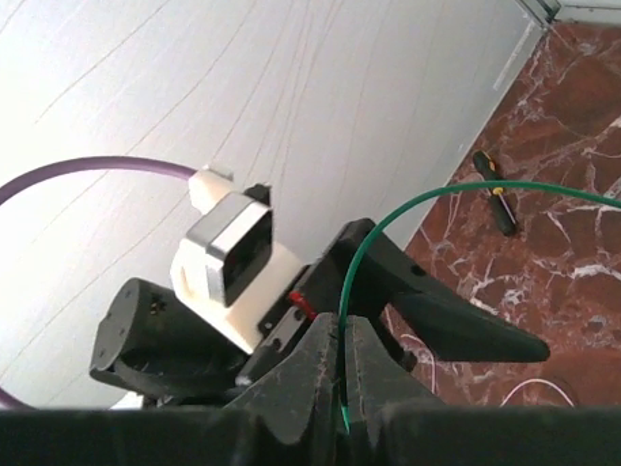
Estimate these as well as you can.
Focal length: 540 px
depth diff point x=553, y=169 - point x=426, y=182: -21 centimetres
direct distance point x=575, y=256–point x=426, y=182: 33 centimetres
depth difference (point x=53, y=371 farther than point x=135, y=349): 52 centimetres
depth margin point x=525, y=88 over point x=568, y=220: 15 centimetres
